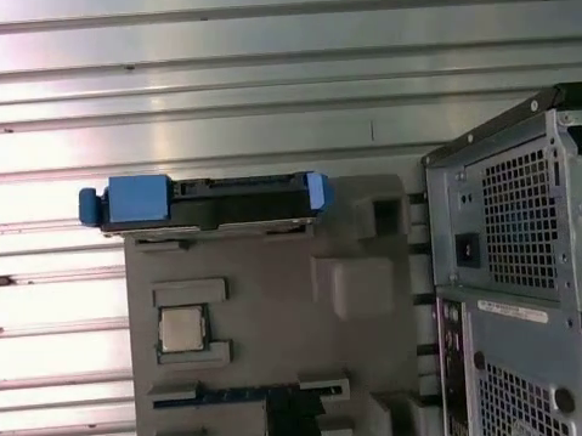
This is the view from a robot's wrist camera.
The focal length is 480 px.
Query: How much distance separates the camera from the spot at (563, 430)? Give it in mm.
Result: 232 mm
Query: How much distance separates the camera from the disk located at (207, 202)? Give it in mm.
Result: 221 mm
Query: How much distance separates the camera from the small square silver chip located at (181, 328)? Give it in mm.
Result: 350 mm
Query: How much distance separates the camera from the spot at (527, 243)? Give it in mm.
Result: 274 mm
Query: How much distance separates the camera from the spot at (45, 183)? Give it in mm.
Result: 366 mm
